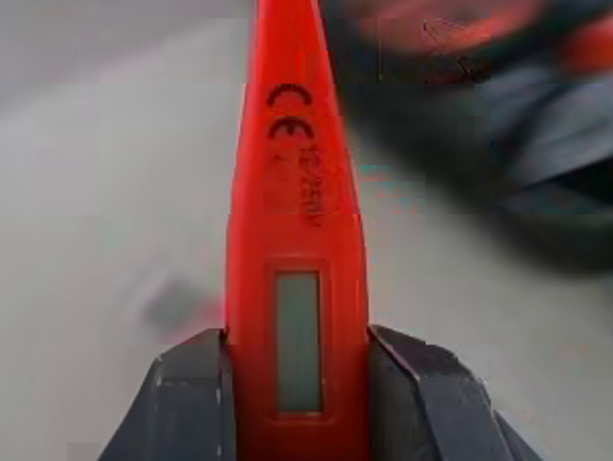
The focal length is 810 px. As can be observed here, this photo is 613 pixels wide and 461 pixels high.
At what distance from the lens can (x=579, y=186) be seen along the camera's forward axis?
208 millimetres

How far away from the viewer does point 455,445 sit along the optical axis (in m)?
0.068

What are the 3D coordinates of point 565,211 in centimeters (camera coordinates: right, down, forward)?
(6.2, -0.4, 20.4)

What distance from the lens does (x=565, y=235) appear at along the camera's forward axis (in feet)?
0.670

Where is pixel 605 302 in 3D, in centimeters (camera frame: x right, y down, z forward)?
(7.0, 1.8, 19.6)

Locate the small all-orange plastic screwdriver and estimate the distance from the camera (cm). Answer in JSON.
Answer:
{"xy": [298, 313], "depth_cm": 8.8}

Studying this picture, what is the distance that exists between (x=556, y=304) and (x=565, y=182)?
0.109ft

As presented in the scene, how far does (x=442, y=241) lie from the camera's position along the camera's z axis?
20.3 cm

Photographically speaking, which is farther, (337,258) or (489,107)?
(489,107)

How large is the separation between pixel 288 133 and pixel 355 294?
20 millimetres

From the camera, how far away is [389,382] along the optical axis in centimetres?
8.3

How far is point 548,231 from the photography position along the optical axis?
0.673 ft

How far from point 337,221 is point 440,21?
0.520 feet

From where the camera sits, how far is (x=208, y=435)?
7.0 centimetres

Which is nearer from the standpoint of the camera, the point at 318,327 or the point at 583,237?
the point at 318,327

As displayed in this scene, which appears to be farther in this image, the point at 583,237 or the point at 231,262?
the point at 583,237

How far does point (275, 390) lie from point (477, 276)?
4.72 inches

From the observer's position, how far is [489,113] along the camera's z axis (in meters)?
0.217
